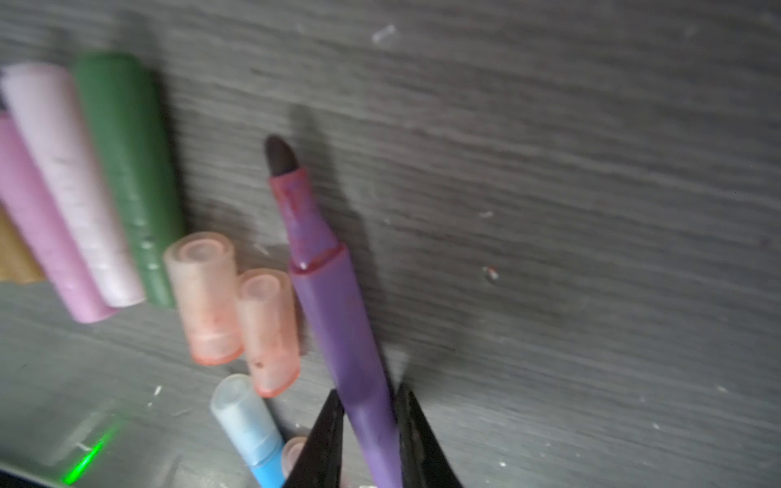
Need to know: does aligning with the blue pen at pixel [240, 409] require a leftward move of the jaws?

yep

Please give the horizontal and the vertical move that line up the jaws with the purple pen at pixel [321, 265]. (Unit: mm)

left: 11; up: 55

In the wrist cam, what up/down offset separates the end effector's pointing axis from the blue pen at pixel [240, 409], in mm?

down: 8

How far is the translucent peach pen cap at pixel [199, 258] from me, looking through this camera, in mm? Leave out the unit.

69

lateral delta fingertips to the translucent peach pen cap at pixel [199, 258]
(Unit: mm)

left: 43

Vertically, in the tool's frame, how far is it from the tool tip's line to the translucent peach pen cap at pixel [199, 258], in mm?

up: 54

